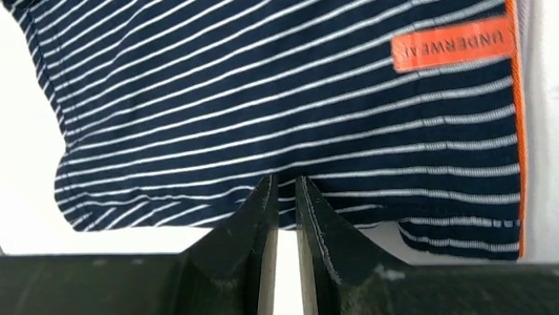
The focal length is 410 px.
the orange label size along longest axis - 1.2 inches
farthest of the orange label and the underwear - the underwear
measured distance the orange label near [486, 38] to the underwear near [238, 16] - 3.2 inches
